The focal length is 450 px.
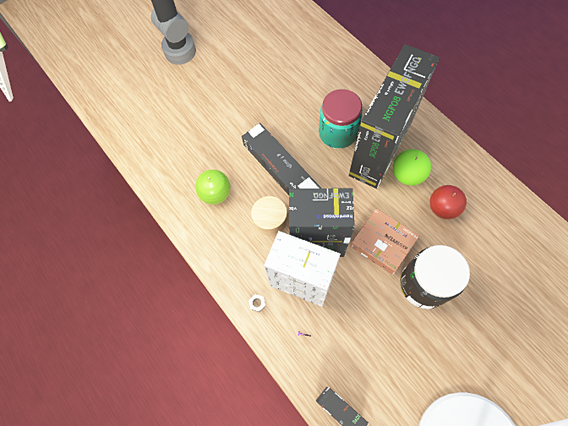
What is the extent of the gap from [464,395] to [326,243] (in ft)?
1.046

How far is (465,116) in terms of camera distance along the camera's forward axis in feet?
5.611

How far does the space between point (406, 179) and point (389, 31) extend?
1270mm

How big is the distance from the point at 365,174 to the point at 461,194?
0.169 metres

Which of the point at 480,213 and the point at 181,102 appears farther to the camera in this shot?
the point at 181,102

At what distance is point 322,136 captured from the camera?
874 mm

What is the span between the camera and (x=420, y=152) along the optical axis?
81.7cm

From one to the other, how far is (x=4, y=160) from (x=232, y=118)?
4.164 ft

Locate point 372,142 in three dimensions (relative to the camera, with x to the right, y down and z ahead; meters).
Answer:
(0.141, -0.113, 0.722)

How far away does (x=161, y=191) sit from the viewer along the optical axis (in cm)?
87.0

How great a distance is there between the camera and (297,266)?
0.651 metres

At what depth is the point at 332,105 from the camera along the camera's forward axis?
2.663ft

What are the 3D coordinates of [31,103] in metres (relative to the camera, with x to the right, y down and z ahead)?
(-1.043, -0.453, 1.804)

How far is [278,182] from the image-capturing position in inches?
33.89

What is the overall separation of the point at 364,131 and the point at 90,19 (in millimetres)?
744

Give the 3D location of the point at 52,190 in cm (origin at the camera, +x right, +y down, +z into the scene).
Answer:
(-87.7, -8.5, 165.9)

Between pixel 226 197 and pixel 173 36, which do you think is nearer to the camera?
pixel 226 197

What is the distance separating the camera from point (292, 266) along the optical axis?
2.138ft

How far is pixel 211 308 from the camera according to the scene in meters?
1.484

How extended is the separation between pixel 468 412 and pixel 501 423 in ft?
0.160
